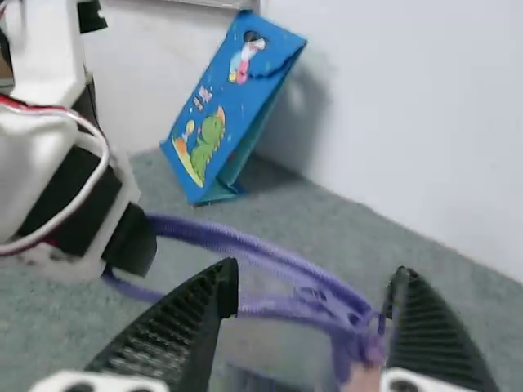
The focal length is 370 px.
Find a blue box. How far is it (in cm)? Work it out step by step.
Position in the image: (207, 147)
Edge pixels: (187, 196), (275, 25)
Apparent size = √((275 - 187)² + (196 - 25)²) = 192 px
Real size ≈ 26.7 cm
Distance = focal length · real size / apparent size = 370 · 26.7 / 192 = 51.5 cm
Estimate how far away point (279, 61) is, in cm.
46.3
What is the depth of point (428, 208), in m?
0.471
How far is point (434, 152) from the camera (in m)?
0.441
